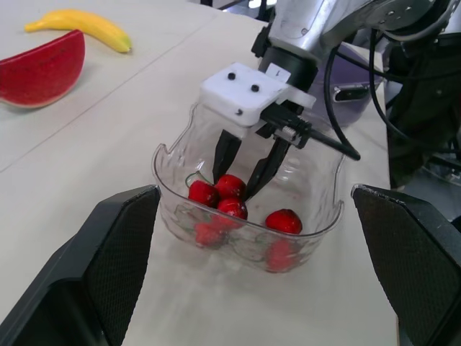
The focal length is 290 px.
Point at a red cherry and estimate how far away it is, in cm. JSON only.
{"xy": [284, 220], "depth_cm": 26.1}
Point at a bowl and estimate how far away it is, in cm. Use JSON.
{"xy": [305, 184], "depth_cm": 32.3}
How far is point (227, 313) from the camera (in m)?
0.22
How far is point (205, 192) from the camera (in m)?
0.27
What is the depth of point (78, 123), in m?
0.34
